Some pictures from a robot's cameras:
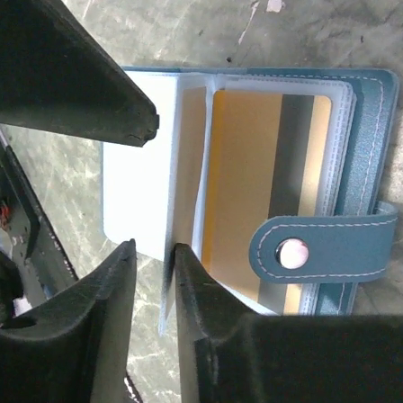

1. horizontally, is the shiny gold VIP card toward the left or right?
Right
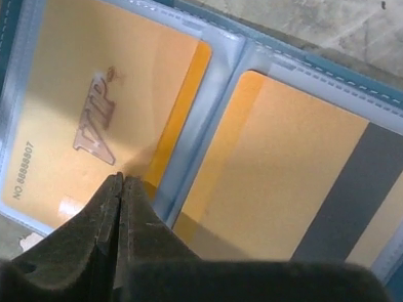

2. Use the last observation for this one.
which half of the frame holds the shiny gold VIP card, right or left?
Left
